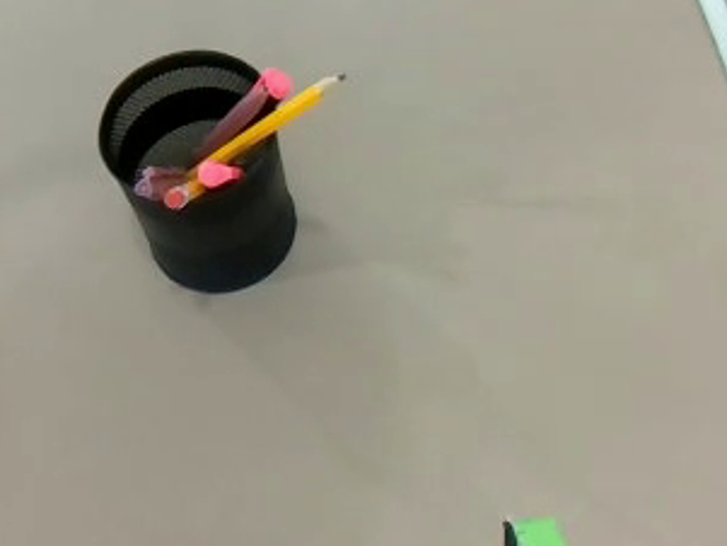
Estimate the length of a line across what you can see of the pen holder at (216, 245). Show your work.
Real size ≈ 12.4 cm
Edges: (163, 59), (230, 291)
Apparent size = sqrt((230 - 163)^2 + (291 - 59)^2) = 241 px
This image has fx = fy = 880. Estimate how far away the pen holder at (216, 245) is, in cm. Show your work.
Depth = focal length * real size / apparent size = 880 * 12.4 / 241 = 45.3 cm
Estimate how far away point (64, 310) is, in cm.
47.3
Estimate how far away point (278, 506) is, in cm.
41.8
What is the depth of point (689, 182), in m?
0.45
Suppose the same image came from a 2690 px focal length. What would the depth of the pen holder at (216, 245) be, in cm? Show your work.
Depth = focal length * real size / apparent size = 2690 * 12.4 / 241 = 138.4 cm
